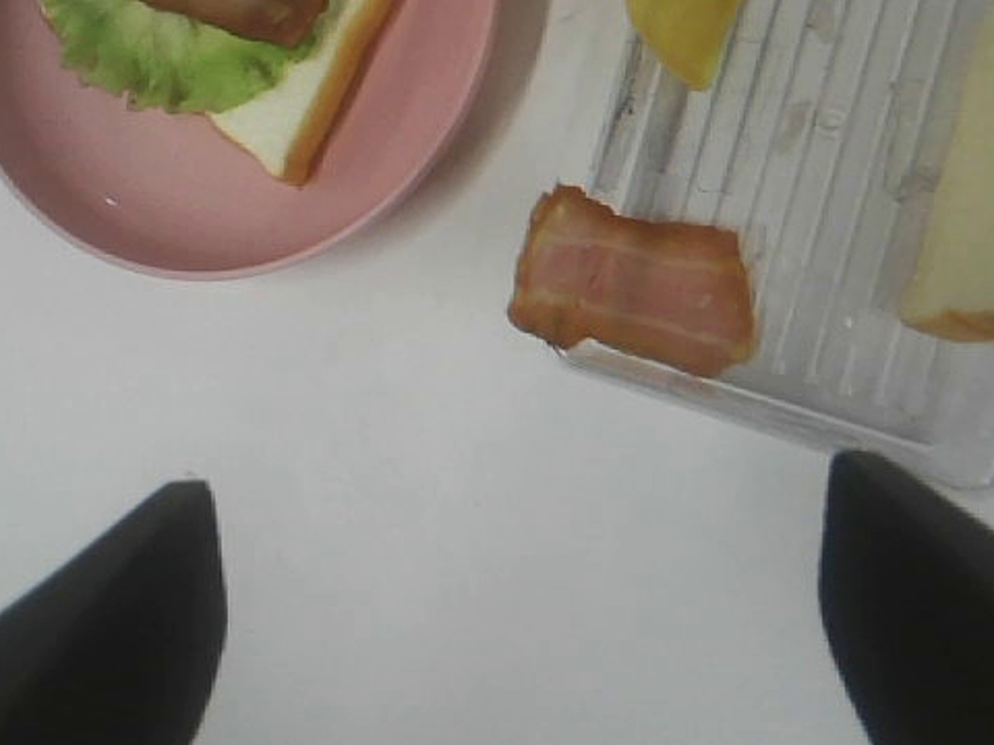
Input: The gripper must shift which way to line up with the bacon strip at (653, 288), left or right?
Output: right
Input: The pink plate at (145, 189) sits on which side of the fingers, left or right?
Output: left
Input: The pink plate: how far in front of the fingers, along the direction the hand points? A rough figure will do.
Output: about 268 mm
Input: what's the forward distance to the bacon strip at (653, 288) from the fingertips along the gripper's axis
A rough figure will do.
Output: about 218 mm
